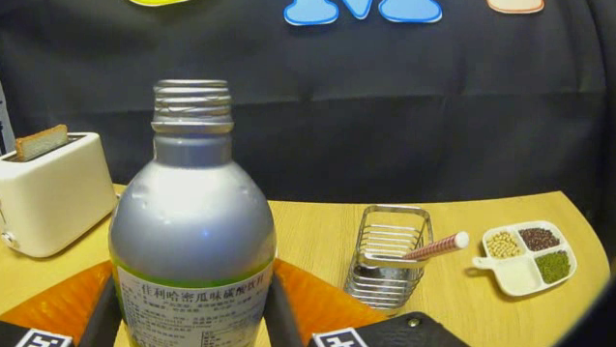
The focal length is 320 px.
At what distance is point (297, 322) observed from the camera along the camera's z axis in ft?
0.325

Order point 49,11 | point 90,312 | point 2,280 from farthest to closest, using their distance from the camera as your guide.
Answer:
1. point 49,11
2. point 2,280
3. point 90,312

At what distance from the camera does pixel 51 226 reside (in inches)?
12.92

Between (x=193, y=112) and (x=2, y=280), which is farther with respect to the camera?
(x=2, y=280)

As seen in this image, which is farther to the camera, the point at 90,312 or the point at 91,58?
the point at 91,58

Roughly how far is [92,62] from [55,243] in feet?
1.613

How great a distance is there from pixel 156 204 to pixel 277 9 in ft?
1.805

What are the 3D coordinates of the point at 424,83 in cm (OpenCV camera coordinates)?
(23.0, -17.7, 55.0)

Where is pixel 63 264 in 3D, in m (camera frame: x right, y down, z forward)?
(-0.311, 0.158, 0.319)

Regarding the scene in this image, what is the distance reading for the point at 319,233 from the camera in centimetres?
42.9

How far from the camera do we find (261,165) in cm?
63.1

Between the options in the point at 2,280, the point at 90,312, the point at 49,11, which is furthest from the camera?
the point at 49,11

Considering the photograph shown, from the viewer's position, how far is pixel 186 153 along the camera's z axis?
0.092m

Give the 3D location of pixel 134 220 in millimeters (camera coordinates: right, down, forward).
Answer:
(-52, 18, 87)

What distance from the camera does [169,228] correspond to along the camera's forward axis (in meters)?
0.086

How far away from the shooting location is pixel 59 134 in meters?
0.382

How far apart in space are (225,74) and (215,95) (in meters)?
0.521

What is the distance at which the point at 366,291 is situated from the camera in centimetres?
26.8

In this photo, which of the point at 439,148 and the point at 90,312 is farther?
the point at 439,148

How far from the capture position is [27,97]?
0.594 meters

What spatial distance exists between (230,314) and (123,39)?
2.228 ft

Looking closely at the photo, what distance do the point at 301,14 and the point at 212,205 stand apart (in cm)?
54.0

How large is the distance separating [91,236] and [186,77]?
0.390 m
